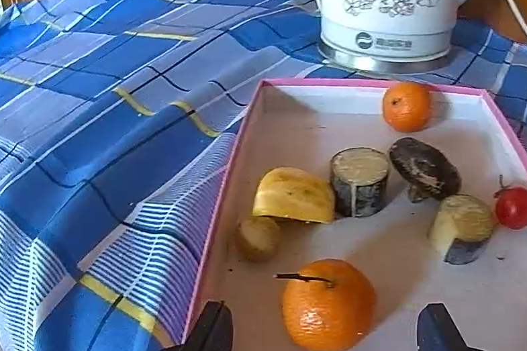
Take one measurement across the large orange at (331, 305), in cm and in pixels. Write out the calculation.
Physical span ≈ 3.9 cm
Opposite edges: (282, 310), (375, 302)
Span in pixels = √((375 − 282)² + (310 − 302)²) = 93 px
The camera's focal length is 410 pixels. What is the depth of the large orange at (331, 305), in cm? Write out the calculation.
Distance from the camera = focal length × physical span ÷ span in pixels = 410 × 3.9 ÷ 93 = 17.2 cm
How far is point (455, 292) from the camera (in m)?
0.203
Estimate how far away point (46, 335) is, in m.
0.176
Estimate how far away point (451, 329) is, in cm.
10.0
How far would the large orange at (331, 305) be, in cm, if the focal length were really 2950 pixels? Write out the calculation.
Distance from the camera = focal length × physical span ÷ span in pixels = 2950 × 3.9 ÷ 93 = 123.7 cm
